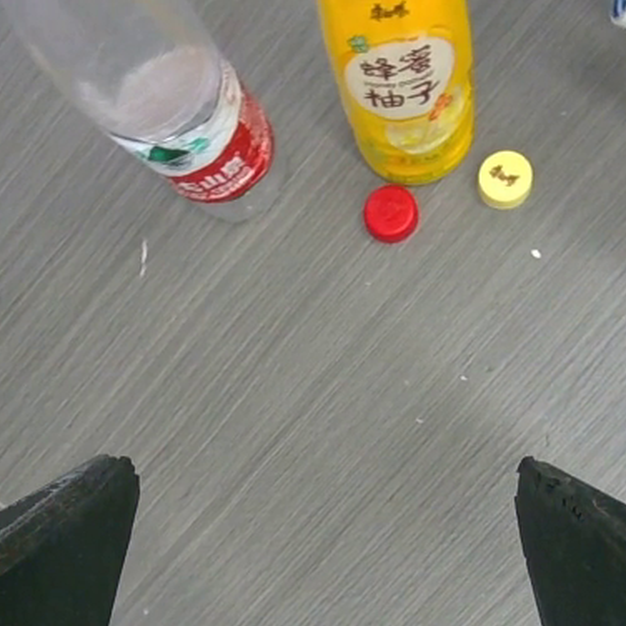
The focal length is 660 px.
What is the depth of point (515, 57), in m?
0.374
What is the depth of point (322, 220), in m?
0.391
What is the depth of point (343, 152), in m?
0.391
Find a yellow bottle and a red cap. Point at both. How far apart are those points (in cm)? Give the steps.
Yellow bottle: at (398, 44), depth ≈ 24.9 cm
Red cap: at (392, 210), depth ≈ 37.0 cm
Difference across the image ≈ 3.1 cm
Depth difference = 37.0 - 24.9 = 12.1 cm
Distance = sqrt(difference across the image^2 + depth difference^2) = sqrt(3.1^2 + 12.1^2) = 12.5 cm
